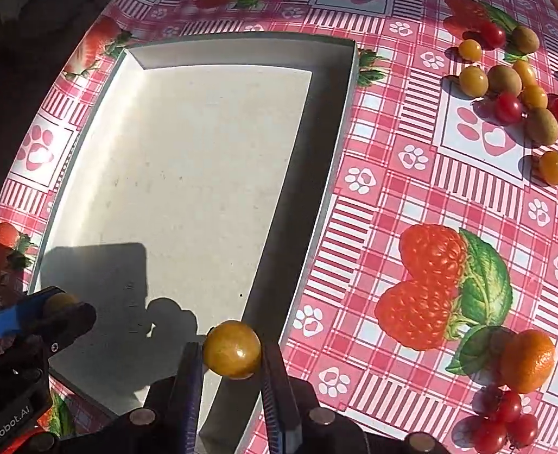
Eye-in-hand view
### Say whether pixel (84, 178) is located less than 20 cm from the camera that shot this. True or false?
false

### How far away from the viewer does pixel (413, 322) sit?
about 18.3 cm

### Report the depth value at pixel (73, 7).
about 73.5 cm

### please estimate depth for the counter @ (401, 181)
about 20.7 cm

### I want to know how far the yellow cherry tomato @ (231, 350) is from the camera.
about 10.6 cm

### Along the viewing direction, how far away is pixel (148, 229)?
about 23.9 cm

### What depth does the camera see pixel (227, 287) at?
about 21.3 cm

